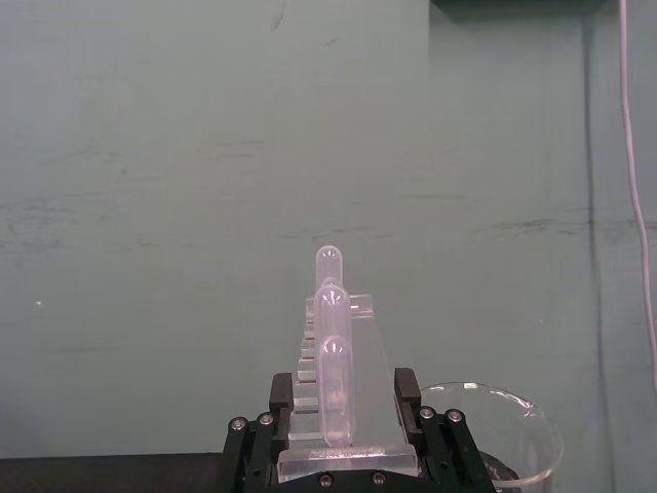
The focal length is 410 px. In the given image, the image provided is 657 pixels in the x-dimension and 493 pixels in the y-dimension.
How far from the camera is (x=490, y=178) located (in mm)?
592

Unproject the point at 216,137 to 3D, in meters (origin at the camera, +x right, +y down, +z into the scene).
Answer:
(-0.158, -0.158, 0.577)

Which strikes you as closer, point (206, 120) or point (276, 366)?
point (206, 120)

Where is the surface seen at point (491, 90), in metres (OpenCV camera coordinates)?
(0.232, -0.221, 0.566)

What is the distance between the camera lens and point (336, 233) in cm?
60.9

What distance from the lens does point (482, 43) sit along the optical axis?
0.554 metres

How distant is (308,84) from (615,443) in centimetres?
80.7

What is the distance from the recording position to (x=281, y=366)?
67.9 cm

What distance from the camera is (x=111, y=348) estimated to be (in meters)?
0.672

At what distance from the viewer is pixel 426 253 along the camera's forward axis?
24.24 inches

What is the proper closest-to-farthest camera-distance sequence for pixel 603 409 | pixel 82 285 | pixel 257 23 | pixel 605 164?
pixel 257 23 < pixel 605 164 < pixel 82 285 < pixel 603 409

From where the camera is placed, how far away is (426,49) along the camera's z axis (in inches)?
21.82

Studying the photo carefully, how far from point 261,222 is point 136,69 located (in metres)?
0.273

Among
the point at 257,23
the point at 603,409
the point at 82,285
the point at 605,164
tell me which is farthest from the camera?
the point at 603,409

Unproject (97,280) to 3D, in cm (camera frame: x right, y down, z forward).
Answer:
(-36.6, 5.3, 64.0)

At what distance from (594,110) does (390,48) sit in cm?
30.7

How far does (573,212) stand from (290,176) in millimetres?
430

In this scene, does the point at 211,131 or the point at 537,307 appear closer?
the point at 211,131

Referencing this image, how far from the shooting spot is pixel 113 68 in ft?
1.825

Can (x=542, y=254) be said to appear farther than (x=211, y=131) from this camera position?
Yes

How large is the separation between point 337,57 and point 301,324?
40.3 centimetres

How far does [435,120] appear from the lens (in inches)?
22.59

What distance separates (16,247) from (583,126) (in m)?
0.874
